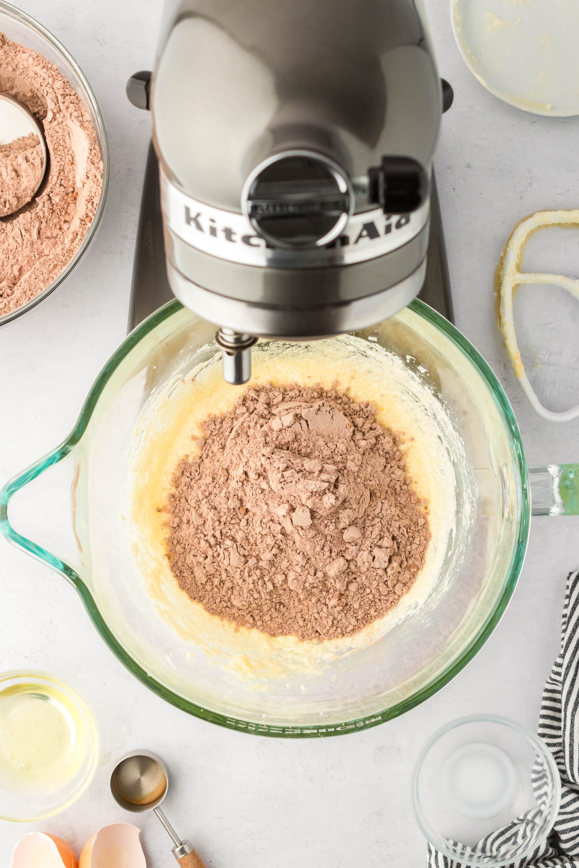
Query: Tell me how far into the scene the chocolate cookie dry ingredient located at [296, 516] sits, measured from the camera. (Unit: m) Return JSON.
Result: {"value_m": 0.630}
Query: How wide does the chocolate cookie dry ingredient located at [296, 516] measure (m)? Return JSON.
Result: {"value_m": 0.161}
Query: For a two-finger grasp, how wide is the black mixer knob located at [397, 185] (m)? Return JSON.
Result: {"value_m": 0.023}
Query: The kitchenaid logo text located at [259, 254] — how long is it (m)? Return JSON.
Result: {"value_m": 0.098}
